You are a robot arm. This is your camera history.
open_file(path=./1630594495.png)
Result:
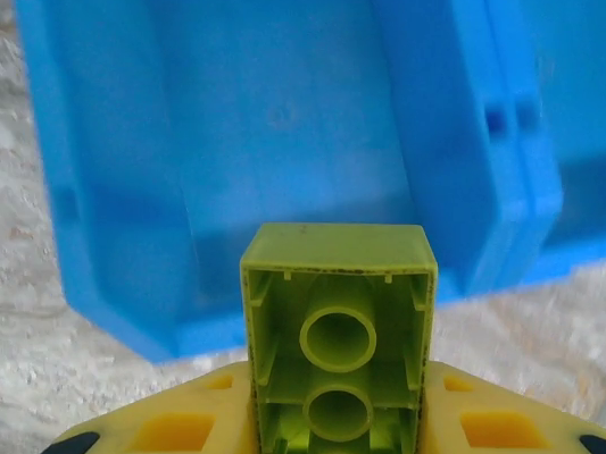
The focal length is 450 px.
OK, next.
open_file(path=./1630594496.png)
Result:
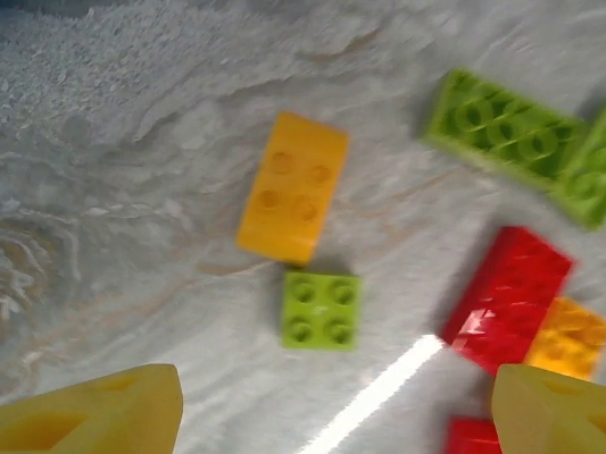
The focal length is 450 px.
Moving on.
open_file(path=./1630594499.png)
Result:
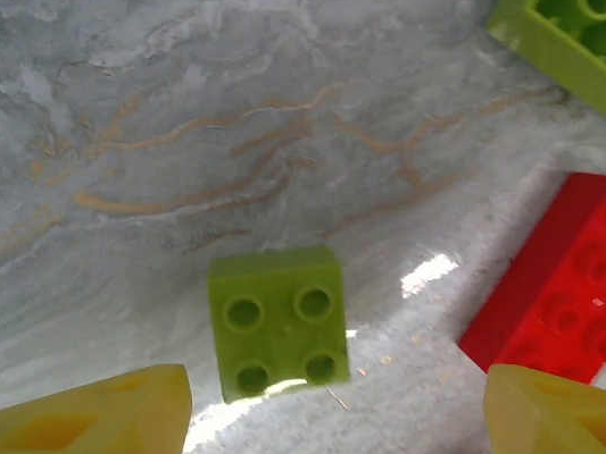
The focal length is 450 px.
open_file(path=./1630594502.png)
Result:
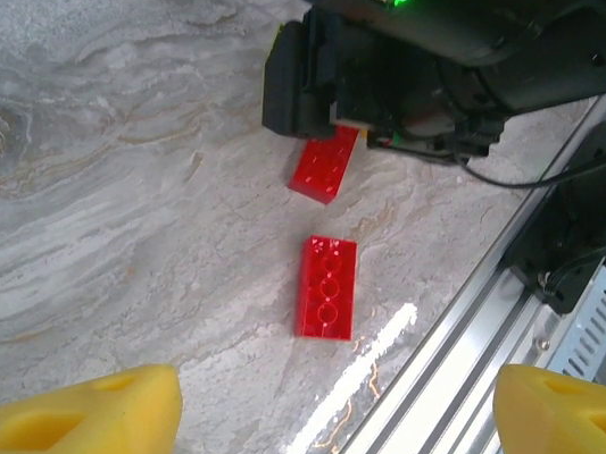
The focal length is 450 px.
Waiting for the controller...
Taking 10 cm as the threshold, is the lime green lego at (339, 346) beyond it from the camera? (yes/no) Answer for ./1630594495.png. No
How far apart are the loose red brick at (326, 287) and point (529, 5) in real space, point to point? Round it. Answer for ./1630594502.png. 20 cm
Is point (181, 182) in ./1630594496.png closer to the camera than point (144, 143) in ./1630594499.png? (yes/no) No
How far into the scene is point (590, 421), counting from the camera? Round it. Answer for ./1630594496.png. 6 cm
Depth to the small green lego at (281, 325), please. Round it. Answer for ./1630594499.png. 11 cm
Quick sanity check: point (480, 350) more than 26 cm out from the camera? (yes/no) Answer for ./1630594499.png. No
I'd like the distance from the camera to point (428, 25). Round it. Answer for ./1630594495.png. 17 cm
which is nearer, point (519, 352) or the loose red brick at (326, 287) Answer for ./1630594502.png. The loose red brick at (326, 287)
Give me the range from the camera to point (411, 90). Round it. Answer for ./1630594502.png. 19 cm
